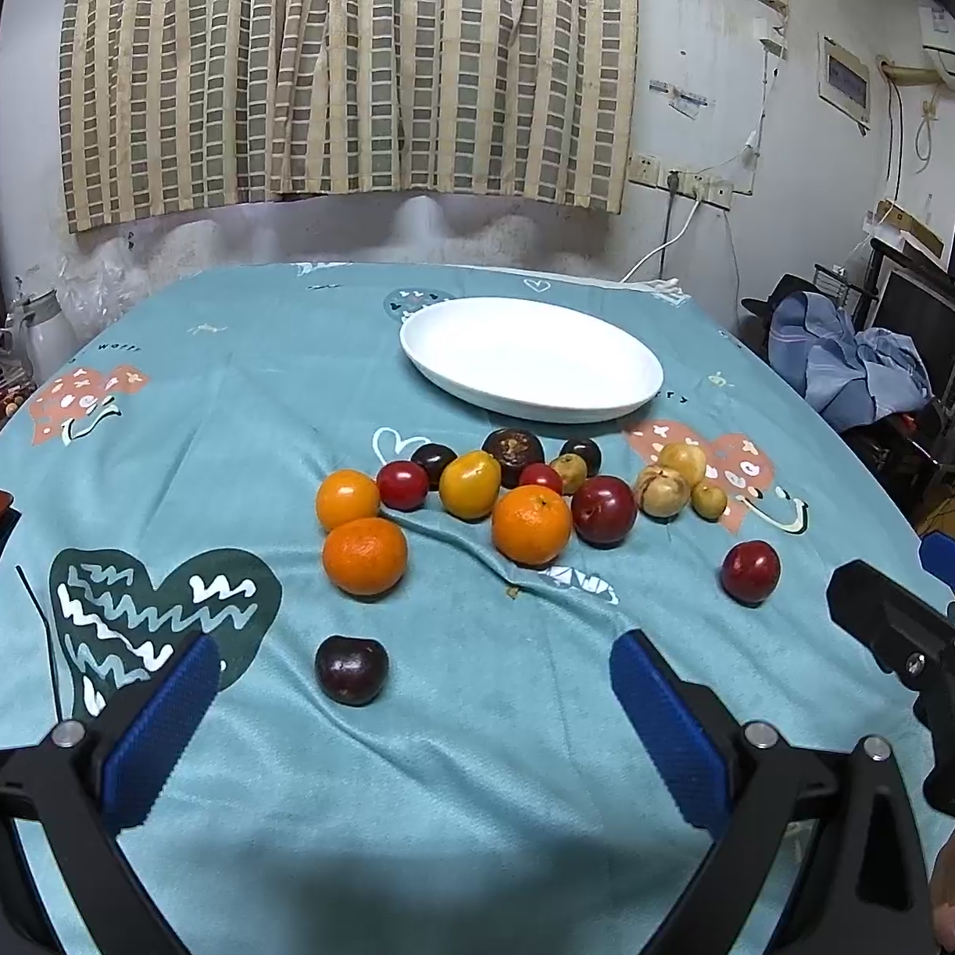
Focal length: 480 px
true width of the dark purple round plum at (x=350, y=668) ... 3.1 centimeters
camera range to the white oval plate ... 46.5 centimeters
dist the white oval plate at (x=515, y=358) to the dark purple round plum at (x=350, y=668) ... 36.8 centimeters
